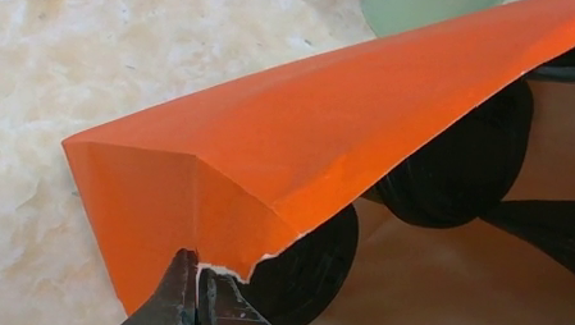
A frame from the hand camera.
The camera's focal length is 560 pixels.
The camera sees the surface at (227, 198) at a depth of 12.7 centimeters.
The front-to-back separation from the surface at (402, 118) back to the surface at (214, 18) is 34.7 centimeters.
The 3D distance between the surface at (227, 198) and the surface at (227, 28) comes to 37.2 centimeters.
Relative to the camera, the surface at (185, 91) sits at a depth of 43.7 centimeters.
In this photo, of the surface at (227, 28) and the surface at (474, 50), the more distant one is the surface at (227, 28).
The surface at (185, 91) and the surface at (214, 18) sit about 8.1 centimeters from each other.
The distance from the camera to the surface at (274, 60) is 47.7 centimeters.
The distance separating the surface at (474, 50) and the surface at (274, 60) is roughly 33.5 centimeters.
